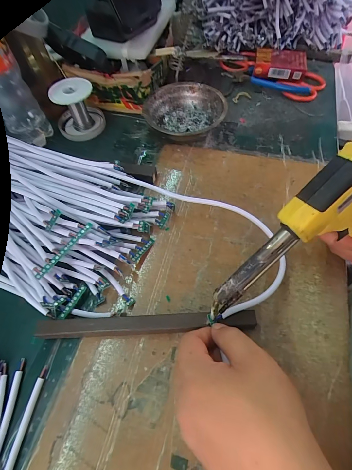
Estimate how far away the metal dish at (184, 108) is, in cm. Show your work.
Endpoints: (141, 111), (227, 111)
Real size: about 13.9 cm
Size in pixels = 227 - 141 = 86 px
Focal length: about 260 px
Distance from the camera = focal length * real size / size in pixels = 260 * 13.9 / 86 = 42.0 cm
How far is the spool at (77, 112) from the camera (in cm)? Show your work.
Endpoints: (66, 78), (87, 141)
Real size: about 10.9 cm
Size in pixels = sqrt((87 - 66)^2 + (141 - 78)^2) = 66 px
Distance from the camera = focal length * real size / size in pixels = 260 * 10.9 / 66 = 42.9 cm
